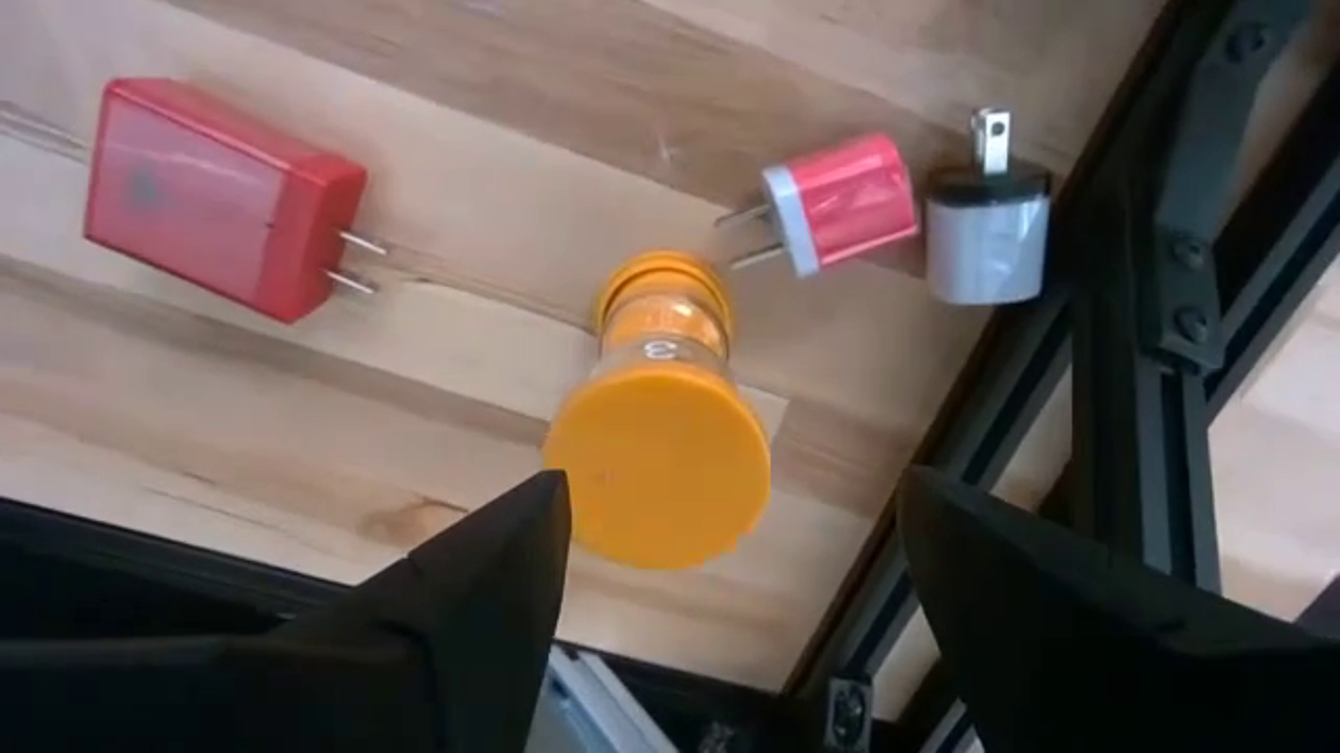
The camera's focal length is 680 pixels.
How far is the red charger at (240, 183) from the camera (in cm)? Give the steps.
Actual size ≈ 4.6 cm
Opposite edges: (198, 283), (265, 125)
Size in pixels = √((265 − 198)² + (283 − 125)²) = 172 px
Depth = focal length × actual size / size in pixels = 680 × 4.6 / 172 = 18.2 cm
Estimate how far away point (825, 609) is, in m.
0.270
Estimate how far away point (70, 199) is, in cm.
20.0
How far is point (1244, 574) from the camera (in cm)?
26.9
